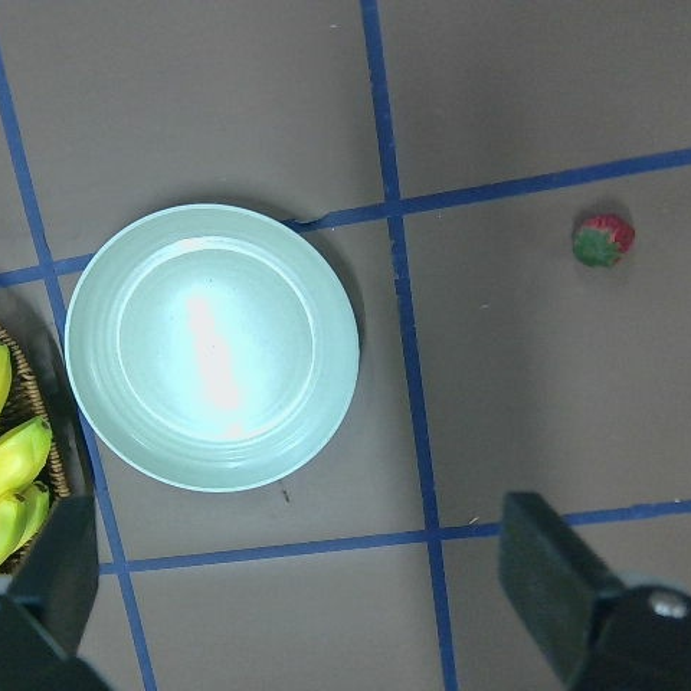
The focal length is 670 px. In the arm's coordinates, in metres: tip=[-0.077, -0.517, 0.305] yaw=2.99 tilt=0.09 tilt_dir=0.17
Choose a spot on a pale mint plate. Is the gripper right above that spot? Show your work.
Pale mint plate: pixel (213, 339)
Where the gripper would land: (315, 299)
Gap right in the picture ≈ -0.069 m
Gap up in the picture ≈ -0.030 m
Picture right, in the arm's axes = (cos(yaw), sin(yaw)) = (cos(2.99), sin(2.99)) = (-0.989, 0.151)
Picture up, in the arm's axes = (-sin(yaw), cos(yaw)) = (-0.151, -0.989)
Move = gap right × picture right + gap up × picture up = -0.069 × (-0.989, 0.151) + (-0.030) × (-0.151, -0.989) = (0.073, 0.019) m
Target = tip + move = (-0.077, -0.517) + (0.073, 0.019) = (-0.004, -0.498) m
Distance to move = √(0.073² + 0.019²) = 0.075 m
Lined up (within 0.02 m)? 0.075 ≥ 0.02, so no
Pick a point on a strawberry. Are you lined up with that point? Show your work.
Strawberry: pixel (603, 236)
Where the gripper would land: (315, 299)
Gap right in the picture ≈ 0.170 m
Gap up in the picture ≈ 0.040 m
Picture right, in the arm's axes = (cos(yaw), sin(yaw)) = (cos(2.99), sin(2.99)) = (-0.989, 0.151)
Picture up, in the arm's axes = (-sin(yaw), cos(yaw)) = (-0.151, -0.989)
Move = gap right × picture right + gap up × picture up = 0.170 × (-0.989, 0.151) + 0.040 × (-0.151, -0.989) = (-0.174, -0.014) m
Target = tip + move = (-0.077, -0.517) + (-0.174, -0.014) = (-0.251, -0.531) m
Distance to move = √((-0.174)² + (-0.014)²) = 0.175 m
Lined up (within 0.02 m)? 0.175 ≥ 0.02, so no
